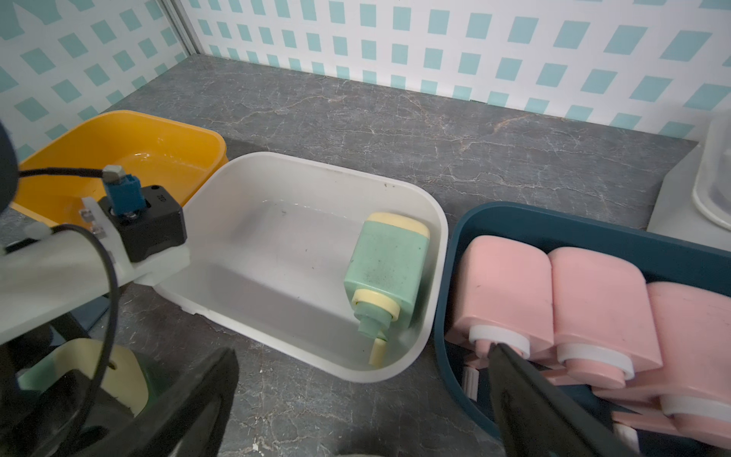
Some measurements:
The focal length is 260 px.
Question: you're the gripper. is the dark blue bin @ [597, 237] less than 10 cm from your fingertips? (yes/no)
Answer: no

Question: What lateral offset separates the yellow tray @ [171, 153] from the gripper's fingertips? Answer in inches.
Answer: left: 11.0

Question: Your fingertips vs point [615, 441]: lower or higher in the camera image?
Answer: higher

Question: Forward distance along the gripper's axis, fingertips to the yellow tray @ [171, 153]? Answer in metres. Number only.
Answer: 0.312

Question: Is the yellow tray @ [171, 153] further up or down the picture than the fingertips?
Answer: up

